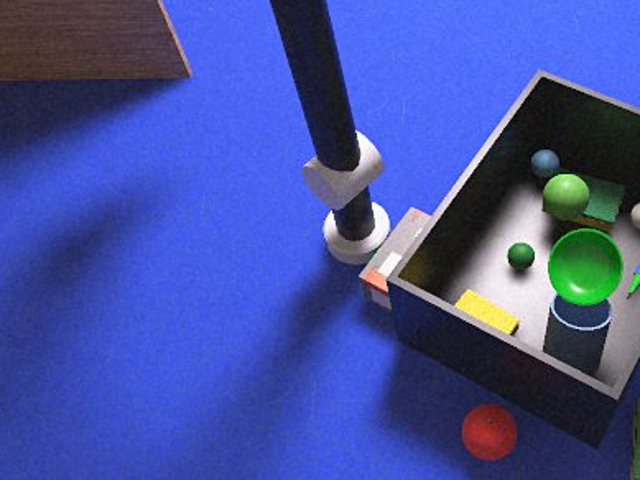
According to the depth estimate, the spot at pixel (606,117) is 1044mm from the camera.
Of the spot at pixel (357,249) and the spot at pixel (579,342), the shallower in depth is the spot at pixel (579,342).
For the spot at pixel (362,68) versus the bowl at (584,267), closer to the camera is the bowl at (584,267).
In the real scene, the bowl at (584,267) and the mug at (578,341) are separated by 100mm, point to point.
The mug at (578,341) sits 914mm from the camera.
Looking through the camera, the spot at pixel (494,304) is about 1042mm away.
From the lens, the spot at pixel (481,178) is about 1035mm away.
